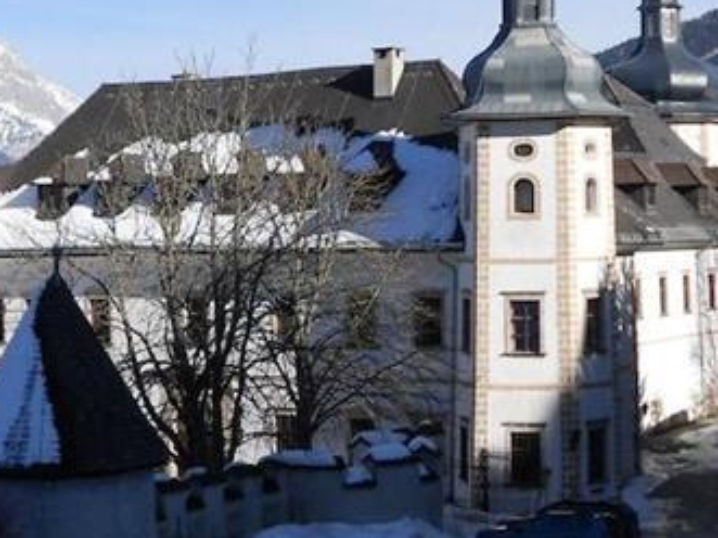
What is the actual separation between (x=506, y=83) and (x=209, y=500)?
49.8ft

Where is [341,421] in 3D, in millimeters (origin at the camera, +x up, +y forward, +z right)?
(-3604, 40481, -404)

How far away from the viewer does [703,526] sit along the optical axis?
34.4m

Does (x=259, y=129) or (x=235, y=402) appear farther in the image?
(x=259, y=129)

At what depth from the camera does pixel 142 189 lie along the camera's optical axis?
41.0 m

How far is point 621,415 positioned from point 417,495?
11090 millimetres

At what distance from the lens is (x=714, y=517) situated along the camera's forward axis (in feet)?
116

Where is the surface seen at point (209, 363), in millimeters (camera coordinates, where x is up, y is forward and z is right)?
(-1744, 31665, -2765)

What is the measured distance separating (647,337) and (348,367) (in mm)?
13219

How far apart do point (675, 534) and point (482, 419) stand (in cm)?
576

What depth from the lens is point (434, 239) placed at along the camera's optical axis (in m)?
39.4

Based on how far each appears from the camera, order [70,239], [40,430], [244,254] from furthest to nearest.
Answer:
1. [70,239]
2. [244,254]
3. [40,430]

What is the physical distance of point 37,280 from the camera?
4315 cm

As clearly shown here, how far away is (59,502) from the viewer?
21.9 meters

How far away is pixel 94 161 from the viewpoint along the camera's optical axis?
4228 centimetres

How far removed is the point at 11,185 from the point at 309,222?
1420 cm

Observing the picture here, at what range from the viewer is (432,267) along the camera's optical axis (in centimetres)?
3995

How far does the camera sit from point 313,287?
3428 cm

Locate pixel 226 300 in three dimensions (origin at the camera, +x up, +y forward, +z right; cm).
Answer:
(-59, 3252, -251)

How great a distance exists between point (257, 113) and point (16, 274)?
24.7 feet

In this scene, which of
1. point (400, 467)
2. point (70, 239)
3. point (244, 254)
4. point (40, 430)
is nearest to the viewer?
point (40, 430)

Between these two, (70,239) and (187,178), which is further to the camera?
(70,239)

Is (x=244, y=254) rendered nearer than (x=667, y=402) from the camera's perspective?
Yes
